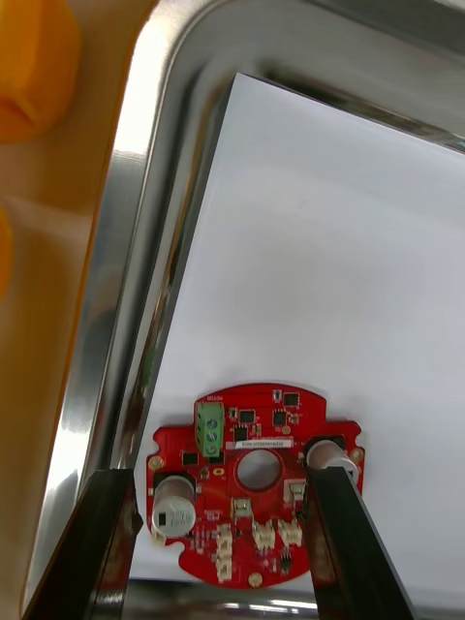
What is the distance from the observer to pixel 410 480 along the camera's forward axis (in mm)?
176

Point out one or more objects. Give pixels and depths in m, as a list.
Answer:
- round red circuit board (254, 484): 0.158 m

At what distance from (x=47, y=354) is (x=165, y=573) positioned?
0.374 ft

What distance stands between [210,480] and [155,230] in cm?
10.2

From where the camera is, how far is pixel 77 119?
0.123 meters

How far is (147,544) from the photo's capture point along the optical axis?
0.165 m

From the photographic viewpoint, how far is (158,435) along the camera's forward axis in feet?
0.493

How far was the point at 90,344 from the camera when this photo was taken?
0.112 metres

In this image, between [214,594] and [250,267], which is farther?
[214,594]

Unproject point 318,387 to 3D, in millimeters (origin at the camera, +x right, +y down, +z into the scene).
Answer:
(39, 36, 157)

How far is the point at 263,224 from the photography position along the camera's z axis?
136 millimetres

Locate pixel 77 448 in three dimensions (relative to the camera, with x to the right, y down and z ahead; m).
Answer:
(-0.046, 0.047, 0.121)

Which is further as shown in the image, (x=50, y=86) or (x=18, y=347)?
(x=18, y=347)

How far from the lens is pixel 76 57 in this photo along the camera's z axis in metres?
0.116

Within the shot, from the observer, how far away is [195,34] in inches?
3.75

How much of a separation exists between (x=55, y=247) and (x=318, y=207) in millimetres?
94

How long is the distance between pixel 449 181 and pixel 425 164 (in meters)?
0.012

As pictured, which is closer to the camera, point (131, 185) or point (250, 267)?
point (131, 185)
